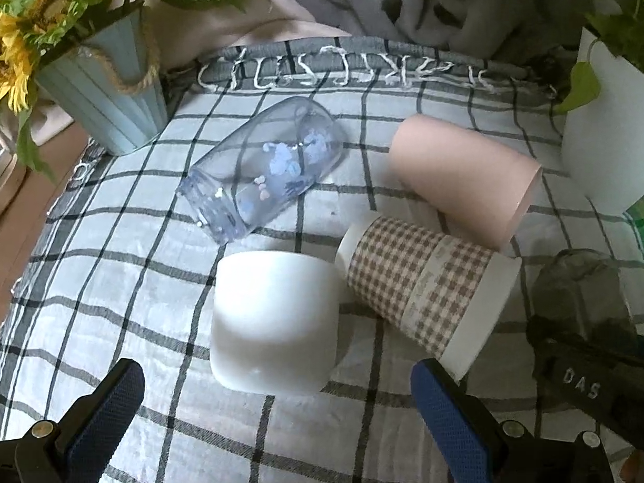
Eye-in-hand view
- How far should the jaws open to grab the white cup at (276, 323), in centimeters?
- 6.3cm.
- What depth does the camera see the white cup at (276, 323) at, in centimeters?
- 14.2cm.
